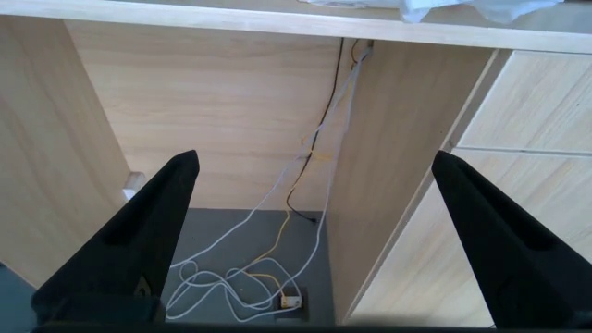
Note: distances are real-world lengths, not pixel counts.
Operator: What's the as-the-crow-flies distance from the spot at (x=575, y=136) to the spot at (x=573, y=185)?
Robot: 3.0 inches
Operator: Where along the depth axis is the spot at (x=425, y=93), counting from the camera?
Robot: 19.8 inches
Operator: Relative to the camera, is the spot at (x=186, y=124) nearer than the spot at (x=511, y=142)?
Robot: nope
Operator: Guess how far the spot at (x=239, y=80) is from the lens.
Robot: 35.7 inches
Operator: Could you tell me how far apart the spot at (x=186, y=124) and the spot at (x=511, y=142) really are?
Robot: 36.0 inches
Operator: distance camera the spot at (x=442, y=133)
Robot: 17.8 inches
Operator: If I'm looking through this camera, how far away is the spot at (x=573, y=185)?
Robot: 16.3 inches
